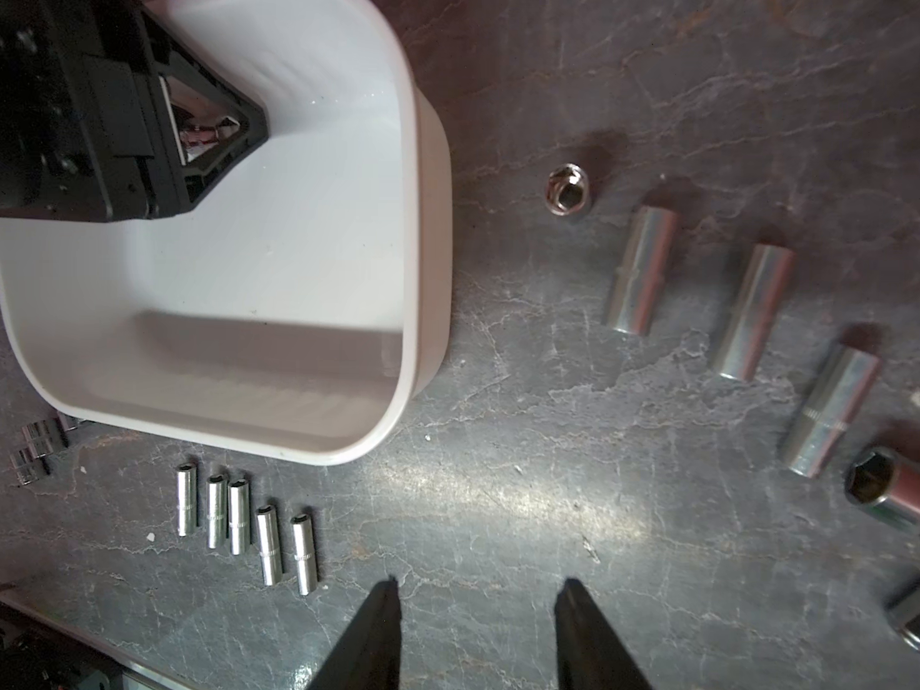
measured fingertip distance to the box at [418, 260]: 9.9 centimetres
